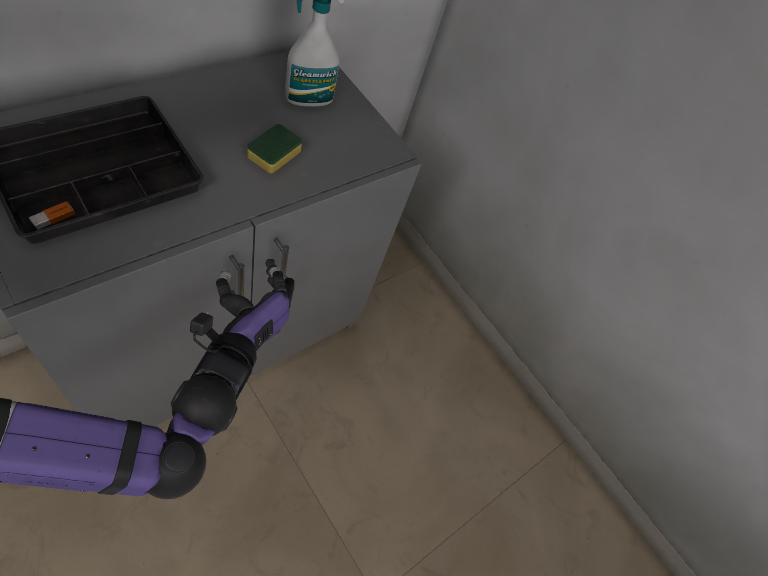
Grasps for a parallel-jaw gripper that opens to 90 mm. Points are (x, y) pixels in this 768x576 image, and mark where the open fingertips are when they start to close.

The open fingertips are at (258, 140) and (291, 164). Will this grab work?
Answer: Yes

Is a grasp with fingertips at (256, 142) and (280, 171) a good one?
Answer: Yes

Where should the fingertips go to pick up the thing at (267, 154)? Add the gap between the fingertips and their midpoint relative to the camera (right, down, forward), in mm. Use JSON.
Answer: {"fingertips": [[243, 151], [279, 174]], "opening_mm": 86, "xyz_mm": [-238, -243, 1030]}

